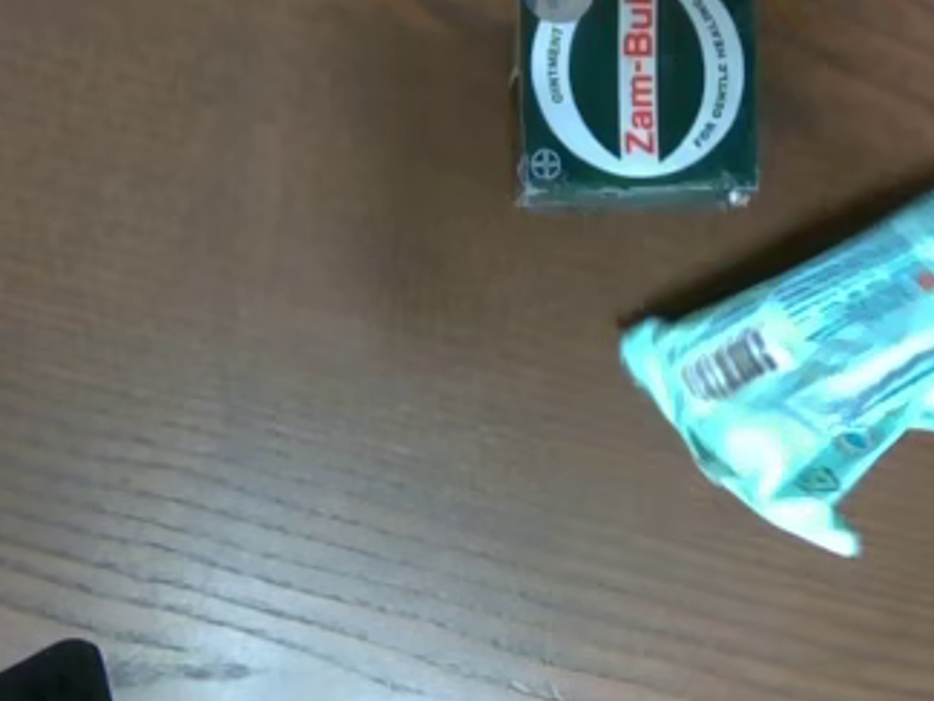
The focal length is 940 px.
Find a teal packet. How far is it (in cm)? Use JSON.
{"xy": [918, 334], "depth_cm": 24.0}
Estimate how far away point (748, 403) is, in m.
0.241
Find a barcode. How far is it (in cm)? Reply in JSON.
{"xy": [740, 363], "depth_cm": 24.3}
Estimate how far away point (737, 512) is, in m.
0.271
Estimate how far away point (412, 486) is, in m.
0.258
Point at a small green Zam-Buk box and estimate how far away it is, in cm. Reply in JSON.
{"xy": [639, 21], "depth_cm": 23.8}
